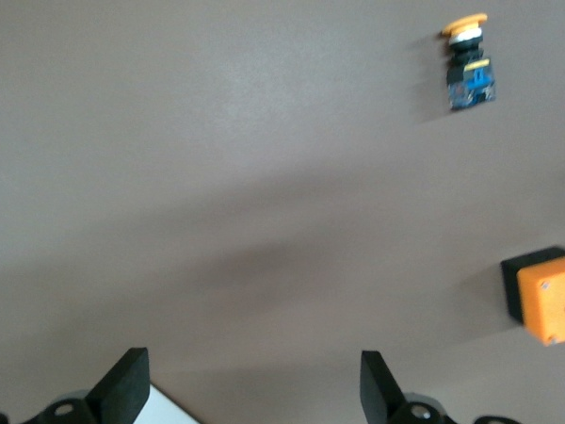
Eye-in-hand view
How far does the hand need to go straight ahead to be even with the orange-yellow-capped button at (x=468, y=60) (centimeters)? Approx. 20 cm
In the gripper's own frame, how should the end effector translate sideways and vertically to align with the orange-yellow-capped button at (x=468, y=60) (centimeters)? Right: 19 cm / up: 20 cm
